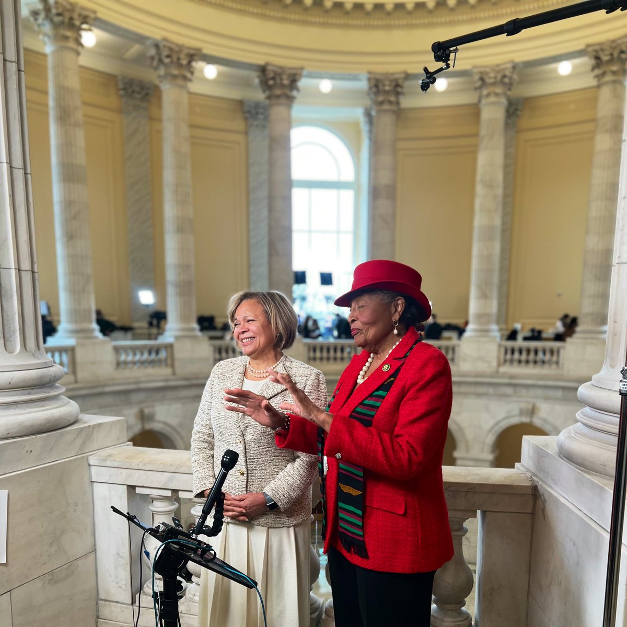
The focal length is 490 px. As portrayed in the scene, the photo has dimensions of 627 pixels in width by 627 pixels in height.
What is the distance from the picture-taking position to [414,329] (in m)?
1.94

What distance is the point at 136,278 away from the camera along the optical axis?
1508 centimetres

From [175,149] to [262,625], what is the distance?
1191 cm

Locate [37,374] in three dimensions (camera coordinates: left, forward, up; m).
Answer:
(1.53, 2.71, -0.34)

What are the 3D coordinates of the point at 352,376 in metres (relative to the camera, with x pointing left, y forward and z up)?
(-0.16, 2.02, -0.26)

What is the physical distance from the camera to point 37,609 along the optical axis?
2.60 meters

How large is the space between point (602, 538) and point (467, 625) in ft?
3.47

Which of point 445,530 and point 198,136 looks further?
point 198,136

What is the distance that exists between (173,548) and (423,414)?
3.15ft

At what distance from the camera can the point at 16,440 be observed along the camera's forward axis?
2531mm

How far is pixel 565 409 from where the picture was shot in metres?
11.6

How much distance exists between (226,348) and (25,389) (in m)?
10.0

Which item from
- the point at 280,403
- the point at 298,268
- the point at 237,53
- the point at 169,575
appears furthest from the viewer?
the point at 298,268

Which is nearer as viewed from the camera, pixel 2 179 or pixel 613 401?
pixel 613 401

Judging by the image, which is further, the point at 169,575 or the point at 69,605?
the point at 69,605

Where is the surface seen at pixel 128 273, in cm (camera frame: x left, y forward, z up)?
(573, 1508, 125)

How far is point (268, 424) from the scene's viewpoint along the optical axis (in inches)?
73.7

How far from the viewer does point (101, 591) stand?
291cm

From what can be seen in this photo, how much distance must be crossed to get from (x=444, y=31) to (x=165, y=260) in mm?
9975

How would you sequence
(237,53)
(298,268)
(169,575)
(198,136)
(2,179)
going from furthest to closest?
(298,268) > (198,136) > (237,53) > (2,179) > (169,575)

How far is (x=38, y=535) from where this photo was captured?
8.57 feet

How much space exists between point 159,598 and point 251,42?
1394 cm

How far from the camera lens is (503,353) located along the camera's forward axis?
41.4 feet
